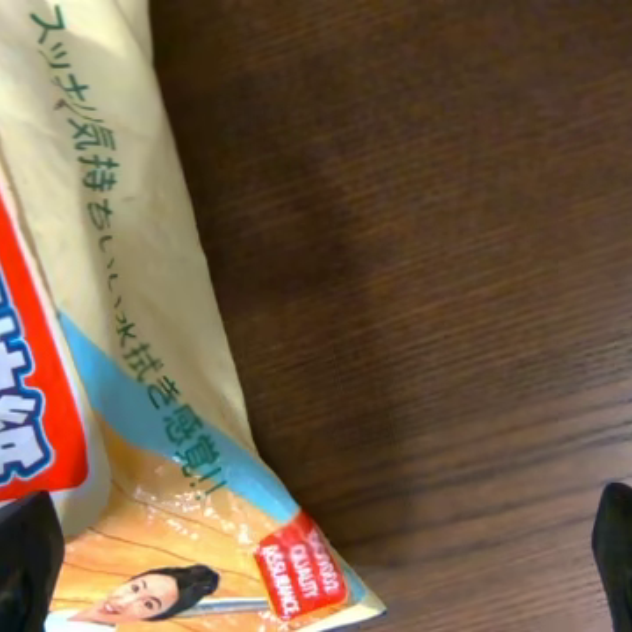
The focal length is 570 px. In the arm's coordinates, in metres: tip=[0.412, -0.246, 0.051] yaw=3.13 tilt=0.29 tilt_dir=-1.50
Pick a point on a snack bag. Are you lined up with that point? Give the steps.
Snack bag: pixel (0, 360)
Going straight down, the gripper lands at: (332, 410)
Gap right in the image ≈ -0.060 m
Gap up in the image ≈ 0.024 m
Image right, in the arm's axes = (cos(yaw), sin(yaw)) = (cos(3.13), sin(3.13)) = (-1.000, 0.012)
Image up, in the arm's axes = (-sin(yaw), cos(yaw)) = (-0.012, -1.000)
Move = gap right * image right + gap up * image up = -0.060 * (-1.000, 0.012) + 0.024 * (-0.012, -1.000) = (0.060, -0.025) m
New position = tip + move = (0.412, -0.246) + (0.060, -0.025) = (0.472, -0.271) m
Length of the move = sqrt(0.060^2 + (-0.025)^2) = 0.065 m
Lined up (within 0.02 m)? 0.065 >= 0.02, so no
